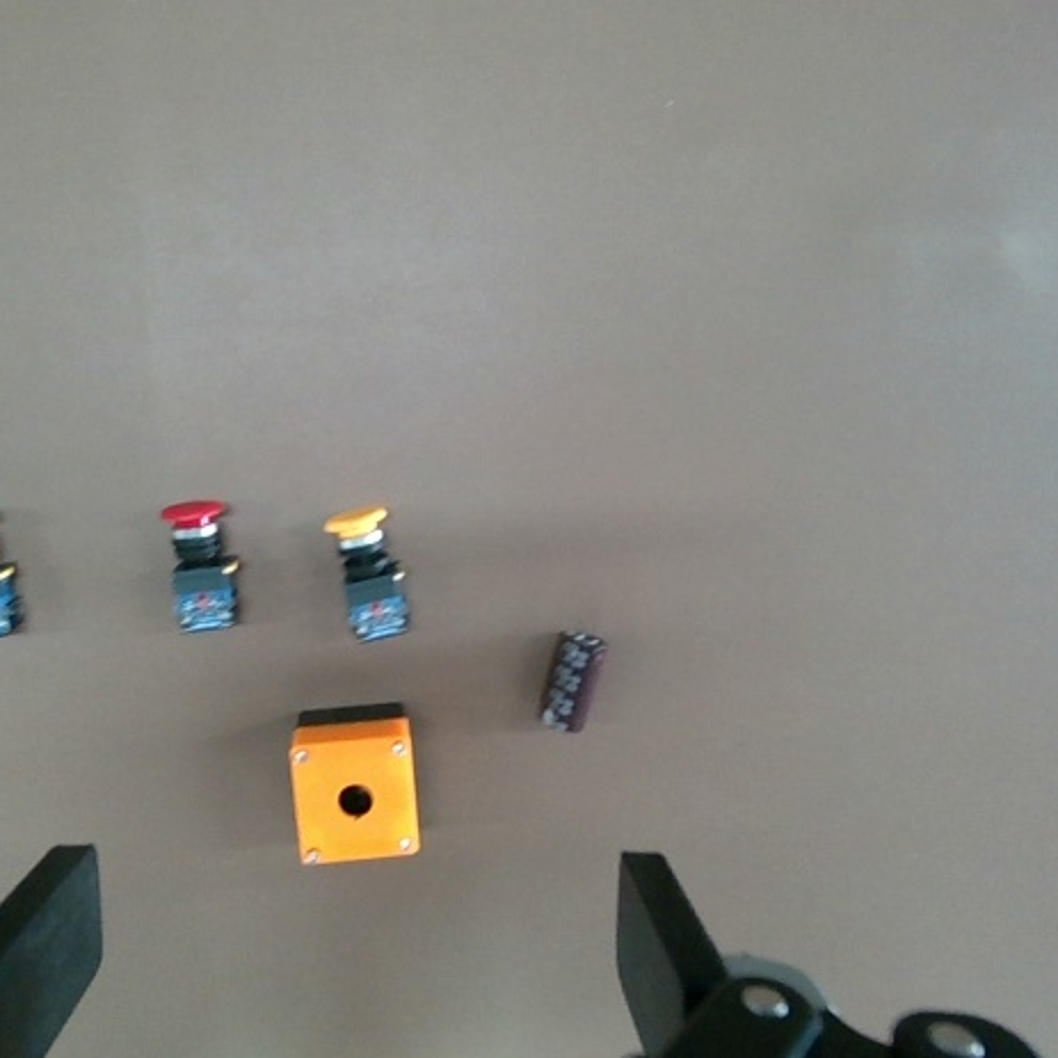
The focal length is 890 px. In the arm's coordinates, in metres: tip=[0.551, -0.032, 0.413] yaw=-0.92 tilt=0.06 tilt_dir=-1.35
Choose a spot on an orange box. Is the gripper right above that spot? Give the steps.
Orange box: pixel (353, 759)
Spot straight below the gripper: (366, 558)
Error right in the picture ~ -0.010 m
Error up in the picture ~ -0.118 m
Picture right, in the arm's axes = (cos(yaw), sin(yaw)) = (cos(-0.92), sin(-0.92)) = (0.606, -0.796)
Picture up, in the arm's axes = (-sin(yaw), cos(yaw)) = (0.796, 0.606)
Move = error right * picture right + error up * picture up = -0.010 * (0.606, -0.796) + (-0.118) * (0.796, 0.606) = (-0.100, -0.064) m
New position = tip + move = (0.551, -0.032) + (-0.100, -0.064) = (0.451, -0.096) m
Distance to move = sqrt((-0.100)**2 + (-0.064)**2) = 0.119 m
Lined up (within 0.02 m)? 0.119 >= 0.02, so no
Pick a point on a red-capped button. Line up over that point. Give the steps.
Red-capped button: pixel (199, 513)
Spot straight below the gripper: (366, 558)
Error right in the picture ~ -0.101 m
Error up in the picture ~ 0.031 m
Picture right, in the arm's axes = (cos(yaw), sin(yaw)) = (cos(-0.92), sin(-0.92)) = (0.606, -0.796)
Picture up, in the arm's axes = (-sin(yaw), cos(yaw)) = (0.796, 0.606)
Move = error right * picture right + error up * picture up = -0.101 * (0.606, -0.796) + 0.031 * (0.796, 0.606) = (-0.037, 0.099) m
New position = tip + move = (0.551, -0.032) + (-0.037, 0.099) = (0.514, 0.067) m
Distance to move = sqrt((-0.037)**2 + 0.099**2) = 0.106 m
Lined up before the move (within 0.02 m)? 0.106 >= 0.02, so no
